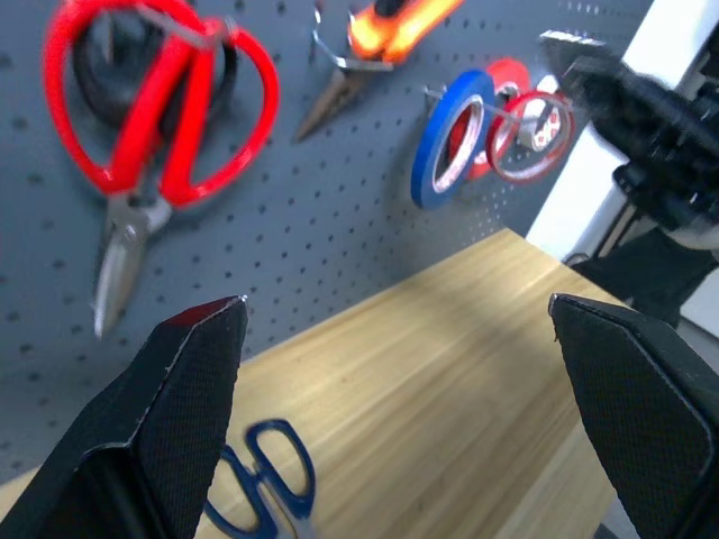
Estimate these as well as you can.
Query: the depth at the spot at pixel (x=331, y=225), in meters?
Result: 0.359 meters
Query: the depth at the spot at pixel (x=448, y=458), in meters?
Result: 0.354 meters
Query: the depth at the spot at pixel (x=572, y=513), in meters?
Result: 0.341 meters
